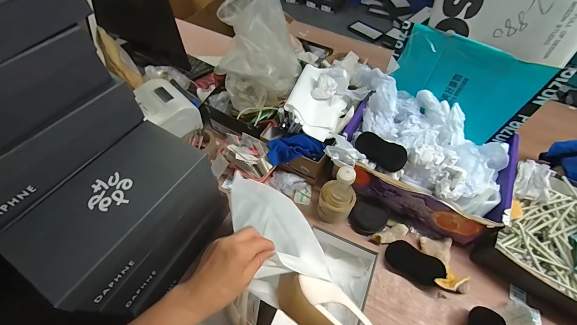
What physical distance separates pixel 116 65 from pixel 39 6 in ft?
1.597

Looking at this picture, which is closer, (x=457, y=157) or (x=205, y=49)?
(x=457, y=157)

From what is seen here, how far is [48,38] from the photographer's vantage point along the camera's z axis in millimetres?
376

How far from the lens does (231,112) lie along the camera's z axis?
87.0 cm

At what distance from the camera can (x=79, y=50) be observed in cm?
41.3

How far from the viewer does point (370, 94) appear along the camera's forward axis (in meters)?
0.760

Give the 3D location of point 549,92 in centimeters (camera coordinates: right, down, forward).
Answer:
(56.5, -15.2, 58.7)

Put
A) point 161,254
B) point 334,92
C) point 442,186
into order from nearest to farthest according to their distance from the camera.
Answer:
point 161,254 → point 442,186 → point 334,92

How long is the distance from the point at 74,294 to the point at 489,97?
89.4 cm

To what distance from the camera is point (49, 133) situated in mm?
409

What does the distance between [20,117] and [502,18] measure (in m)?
0.861

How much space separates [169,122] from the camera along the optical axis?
2.538 feet

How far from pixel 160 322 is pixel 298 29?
1.234m

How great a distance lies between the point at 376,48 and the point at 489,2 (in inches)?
25.01

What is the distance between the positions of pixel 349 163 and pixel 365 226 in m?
0.172

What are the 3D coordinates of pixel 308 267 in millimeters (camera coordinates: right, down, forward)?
(30, 159, 410)

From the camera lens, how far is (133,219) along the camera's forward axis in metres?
0.427

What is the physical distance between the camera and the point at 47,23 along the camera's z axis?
0.368 metres

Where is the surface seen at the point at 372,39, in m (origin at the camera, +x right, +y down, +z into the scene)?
(0.736, -1.077, 2.373)

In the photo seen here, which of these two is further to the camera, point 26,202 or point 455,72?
point 455,72

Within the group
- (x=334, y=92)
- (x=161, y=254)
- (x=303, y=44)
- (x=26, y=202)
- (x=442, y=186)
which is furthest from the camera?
(x=303, y=44)

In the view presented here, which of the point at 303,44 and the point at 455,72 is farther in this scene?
the point at 303,44

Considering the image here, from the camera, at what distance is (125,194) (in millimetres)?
455
